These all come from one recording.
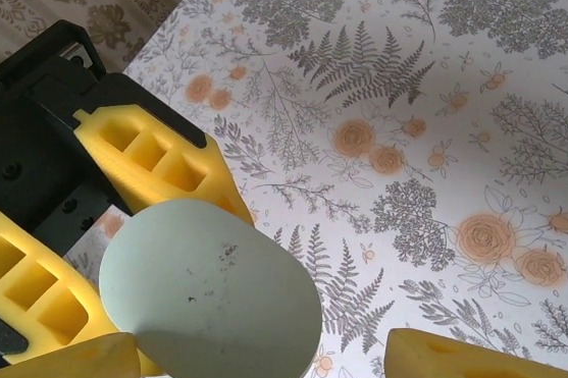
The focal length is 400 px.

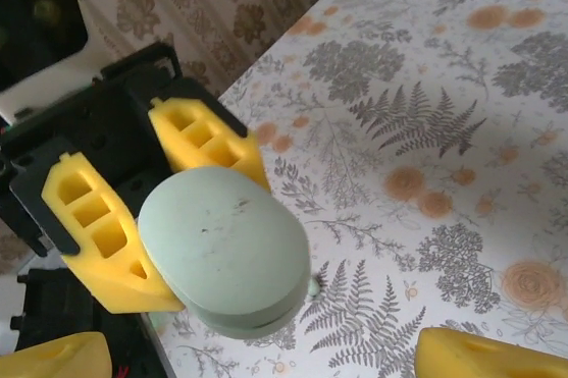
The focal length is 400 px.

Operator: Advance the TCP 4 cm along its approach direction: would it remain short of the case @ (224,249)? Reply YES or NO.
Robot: NO
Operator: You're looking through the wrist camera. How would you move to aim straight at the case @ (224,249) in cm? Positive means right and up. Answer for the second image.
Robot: [-1.0, +1.3]
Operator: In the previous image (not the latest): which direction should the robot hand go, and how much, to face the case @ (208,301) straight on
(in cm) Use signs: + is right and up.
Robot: [-1.2, +1.2]
